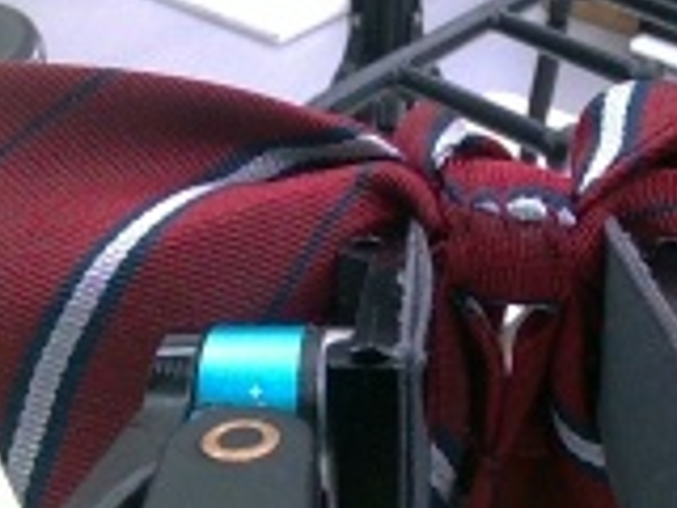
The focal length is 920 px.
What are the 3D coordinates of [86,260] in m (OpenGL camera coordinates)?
(-0.024, -0.001, -0.090)

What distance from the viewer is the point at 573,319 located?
0.098m

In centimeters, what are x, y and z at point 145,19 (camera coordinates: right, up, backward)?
(-43.7, 54.1, -215.5)

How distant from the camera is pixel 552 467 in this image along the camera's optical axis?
10.3 cm

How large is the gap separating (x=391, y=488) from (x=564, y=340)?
0.033 m

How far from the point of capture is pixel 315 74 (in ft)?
6.395

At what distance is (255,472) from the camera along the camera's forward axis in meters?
0.065

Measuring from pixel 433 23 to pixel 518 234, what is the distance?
7.040ft

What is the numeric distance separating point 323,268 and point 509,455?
0.105ft

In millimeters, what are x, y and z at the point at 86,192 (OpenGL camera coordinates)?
(-25, 6, -93)

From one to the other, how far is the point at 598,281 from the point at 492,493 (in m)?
0.027

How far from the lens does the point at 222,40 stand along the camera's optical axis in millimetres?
2065

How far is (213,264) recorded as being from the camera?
89mm

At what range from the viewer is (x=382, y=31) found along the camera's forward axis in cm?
136.6

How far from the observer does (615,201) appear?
0.101m

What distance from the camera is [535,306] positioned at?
0.326 ft
